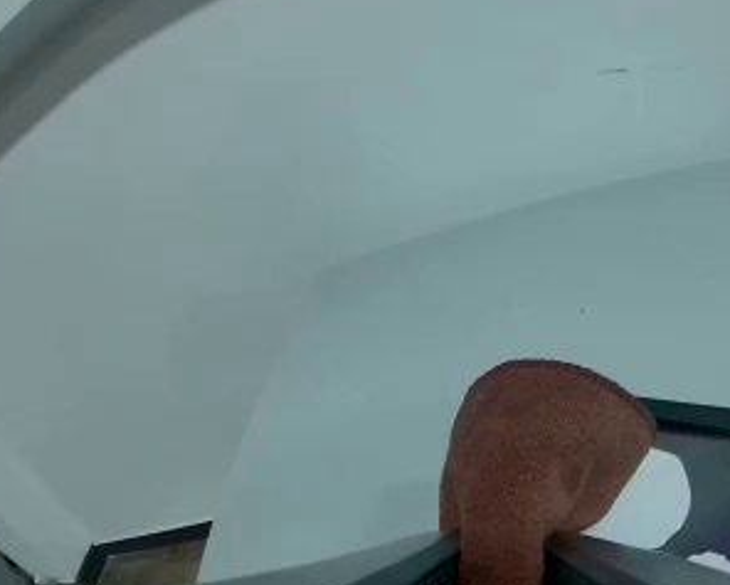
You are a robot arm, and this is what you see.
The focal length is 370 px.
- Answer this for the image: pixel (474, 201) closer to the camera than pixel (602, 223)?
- No
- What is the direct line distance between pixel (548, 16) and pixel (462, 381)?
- Roughly 0.741 m
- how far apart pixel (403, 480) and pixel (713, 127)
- Roughly 0.981 m
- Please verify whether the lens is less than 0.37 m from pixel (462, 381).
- Yes
